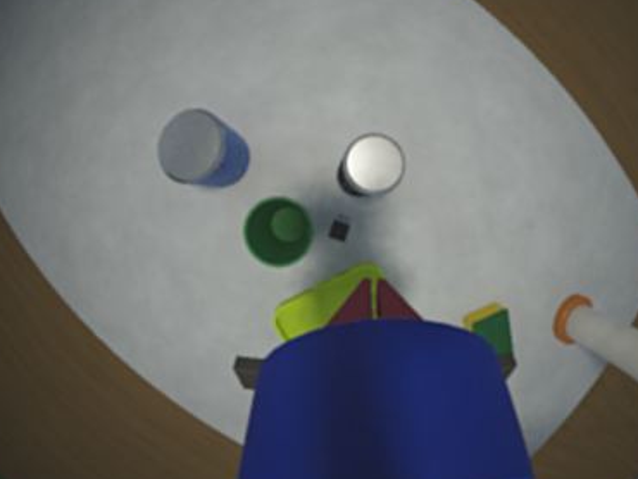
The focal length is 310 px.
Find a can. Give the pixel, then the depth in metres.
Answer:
(371, 166), 0.245 metres

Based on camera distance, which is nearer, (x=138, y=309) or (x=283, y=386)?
(x=283, y=386)

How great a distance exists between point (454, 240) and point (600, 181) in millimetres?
318

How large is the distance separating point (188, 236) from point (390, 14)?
1.353 ft

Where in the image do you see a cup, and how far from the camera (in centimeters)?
[278,231], 38.4 centimeters

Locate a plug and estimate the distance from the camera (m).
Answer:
(340,228), 0.376 m

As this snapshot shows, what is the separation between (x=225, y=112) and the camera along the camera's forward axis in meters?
0.369

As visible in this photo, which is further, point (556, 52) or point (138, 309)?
point (556, 52)

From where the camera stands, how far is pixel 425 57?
35.4 centimetres

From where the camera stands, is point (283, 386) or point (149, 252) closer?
point (283, 386)

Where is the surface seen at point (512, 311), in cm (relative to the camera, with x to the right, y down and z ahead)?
(29.1, 11.3, 39.8)

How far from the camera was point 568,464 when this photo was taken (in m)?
1.169

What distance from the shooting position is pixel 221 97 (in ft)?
1.202

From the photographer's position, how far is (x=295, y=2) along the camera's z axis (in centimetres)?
34.6

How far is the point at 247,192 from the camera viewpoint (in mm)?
382

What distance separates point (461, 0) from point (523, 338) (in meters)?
0.549

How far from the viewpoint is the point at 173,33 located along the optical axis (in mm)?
353

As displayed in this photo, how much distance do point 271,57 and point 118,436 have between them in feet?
5.792

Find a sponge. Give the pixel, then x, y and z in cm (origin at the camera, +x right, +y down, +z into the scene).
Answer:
(492, 326), at (23.1, 12.2, 36.3)

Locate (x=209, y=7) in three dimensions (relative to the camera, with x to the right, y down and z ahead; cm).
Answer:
(-17.3, -33.3, 34.8)

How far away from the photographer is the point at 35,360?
1.103 m
